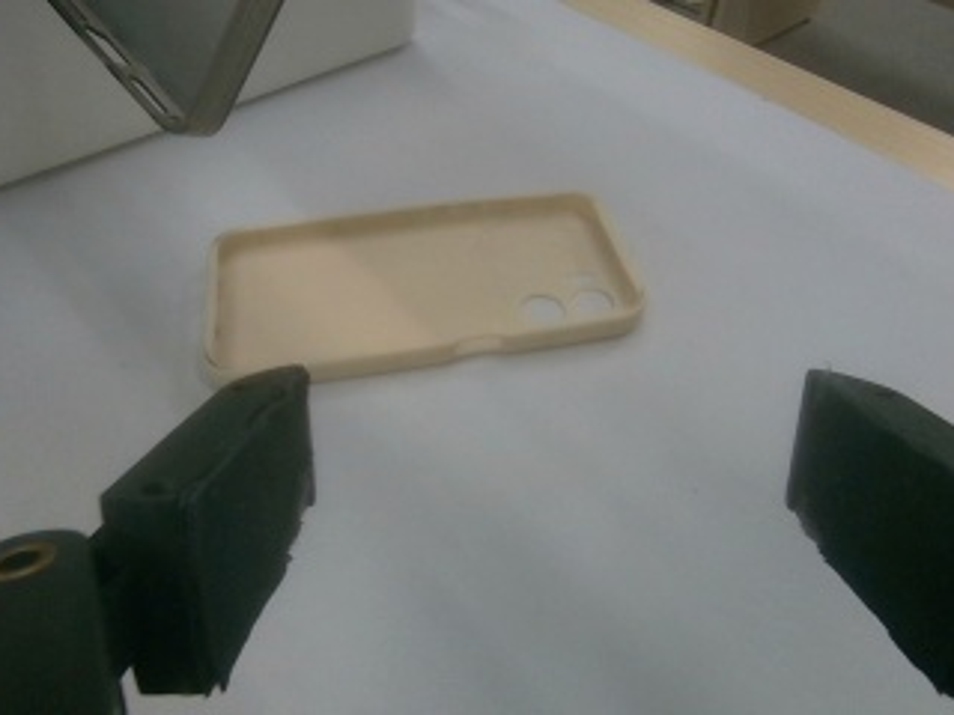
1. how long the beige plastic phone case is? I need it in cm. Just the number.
16.9
